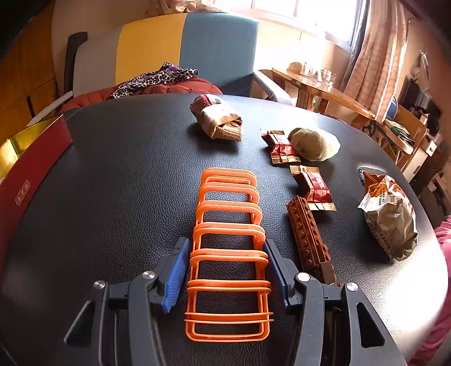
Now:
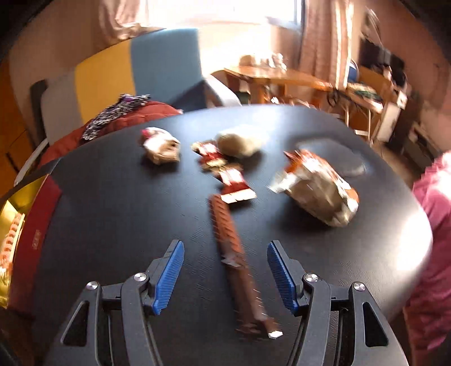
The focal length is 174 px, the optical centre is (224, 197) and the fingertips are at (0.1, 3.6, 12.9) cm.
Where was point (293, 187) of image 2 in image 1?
[381, 210]
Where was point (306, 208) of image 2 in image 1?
[378, 236]
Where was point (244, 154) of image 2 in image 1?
[320, 159]
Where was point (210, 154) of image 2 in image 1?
[284, 146]
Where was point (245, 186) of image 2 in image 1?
[328, 196]
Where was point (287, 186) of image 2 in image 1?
[376, 208]
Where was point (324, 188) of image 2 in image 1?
[405, 220]
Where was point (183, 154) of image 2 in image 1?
[243, 137]
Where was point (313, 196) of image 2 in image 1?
[395, 226]
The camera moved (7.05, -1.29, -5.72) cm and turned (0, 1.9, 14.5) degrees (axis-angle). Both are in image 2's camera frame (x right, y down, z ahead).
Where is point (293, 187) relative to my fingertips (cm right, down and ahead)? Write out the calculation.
In image 1: (381, 210)
Lens distortion: too large to triangulate
Estimated depth ≈ 17.7 cm
Right of the camera ≈ 7.4 cm
Down from the camera ≈ -1.1 cm
From the fingertips = (right, down, depth) - fingertips = (7.4, -1.1, 17.7) - (0.1, 3.6, 12.9) = (7.3, -4.7, 4.8) cm
Is that point where the fingertips would close? no
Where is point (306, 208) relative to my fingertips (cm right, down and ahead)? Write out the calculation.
In image 1: (378, 236)
Lens distortion: too large to triangulate
Estimated depth ≈ 18.9 cm
Right of the camera ≈ 9.7 cm
Down from the camera ≈ 1.3 cm
From the fingertips = (right, down, depth) - fingertips = (9.7, 1.3, 18.9) - (0.1, 3.6, 12.9) = (9.6, -2.3, 6.0) cm
Is that point where the fingertips would close? no
